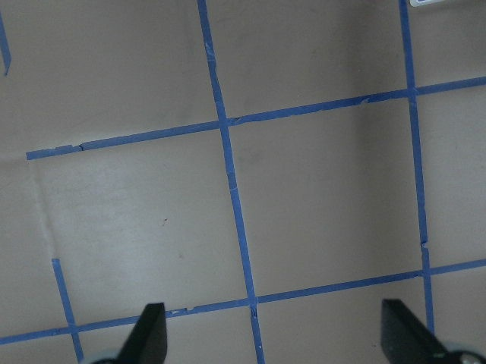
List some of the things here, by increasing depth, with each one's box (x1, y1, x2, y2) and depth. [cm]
blue tape strip: [0, 12, 11, 76], 42.1 cm
blue tape strip: [399, 0, 434, 332], 42.6 cm
blue tape strip: [417, 77, 486, 95], 43.7 cm
blue tape strip: [52, 259, 84, 362], 46.4 cm
blue tape strip: [431, 259, 486, 275], 47.7 cm
blue tape strip: [166, 299, 249, 318], 47.8 cm
blue tape strip: [77, 316, 140, 332], 48.0 cm
blue tape strip: [0, 328, 71, 345], 48.1 cm

